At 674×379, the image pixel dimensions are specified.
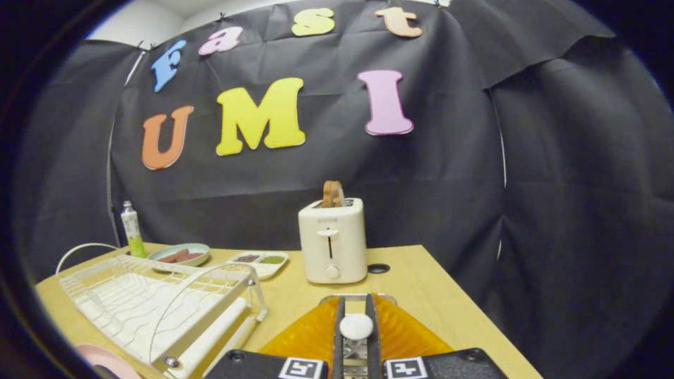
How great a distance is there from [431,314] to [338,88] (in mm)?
783

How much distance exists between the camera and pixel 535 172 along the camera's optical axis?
48.8 cm

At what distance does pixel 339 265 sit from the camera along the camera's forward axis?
39.0cm

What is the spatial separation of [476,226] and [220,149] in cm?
96.2

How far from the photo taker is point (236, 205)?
73.6cm

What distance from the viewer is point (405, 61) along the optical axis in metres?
0.70

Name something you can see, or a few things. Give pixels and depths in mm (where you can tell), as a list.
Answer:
- pink plate (118, 368)
- shallow bowl (180, 254): 566 mm
- green-and-white tube (131, 229)
- wooden desk (435, 302): 294 mm
- cream toaster (332, 241): 391 mm
- small white divided tray (259, 261): 547 mm

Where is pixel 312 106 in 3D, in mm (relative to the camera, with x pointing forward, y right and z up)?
(731, -86, 325)

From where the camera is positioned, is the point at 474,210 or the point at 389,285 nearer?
the point at 389,285

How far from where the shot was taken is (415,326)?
0.09m

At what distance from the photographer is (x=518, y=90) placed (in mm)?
490

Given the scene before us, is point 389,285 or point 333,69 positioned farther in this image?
point 333,69

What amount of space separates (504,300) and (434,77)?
99.3 cm

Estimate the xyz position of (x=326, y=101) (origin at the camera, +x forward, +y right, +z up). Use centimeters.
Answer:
(72.8, -4.1, 34.6)

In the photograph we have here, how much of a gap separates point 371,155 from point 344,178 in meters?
0.12

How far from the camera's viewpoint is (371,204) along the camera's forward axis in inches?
28.23

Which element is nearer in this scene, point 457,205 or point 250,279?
point 250,279

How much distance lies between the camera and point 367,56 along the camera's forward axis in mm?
721
